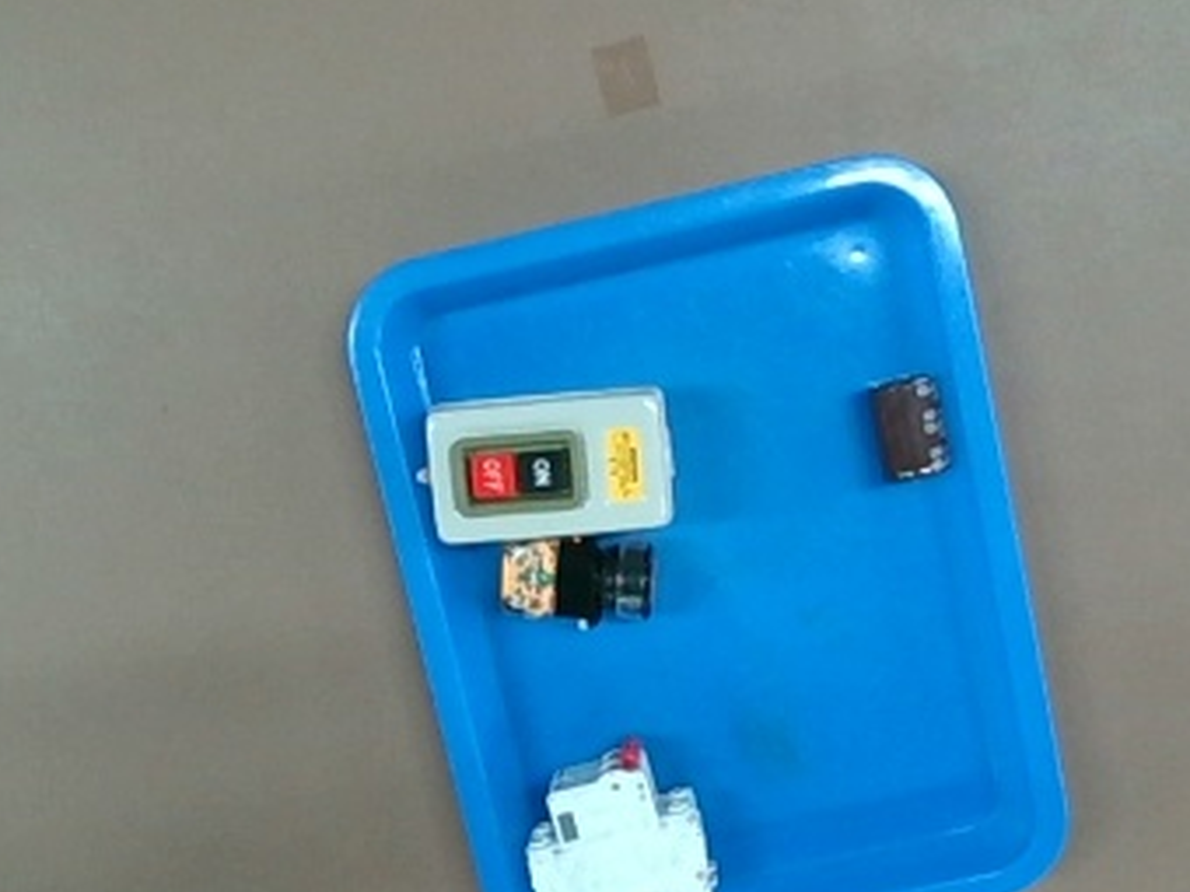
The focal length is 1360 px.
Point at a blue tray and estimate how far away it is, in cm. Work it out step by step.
Pixel: (838, 662)
Opposite edges: (421, 636), (1009, 510)
Apparent size = √((1009 - 421)² + (636 - 510)²) = 601 px
Actual size ≈ 25.9 cm
Depth = focal length × actual size / apparent size = 1360 × 25.9 / 601 = 58.6 cm
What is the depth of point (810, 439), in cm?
60.3
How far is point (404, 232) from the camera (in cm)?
59.6
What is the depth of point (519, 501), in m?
0.557
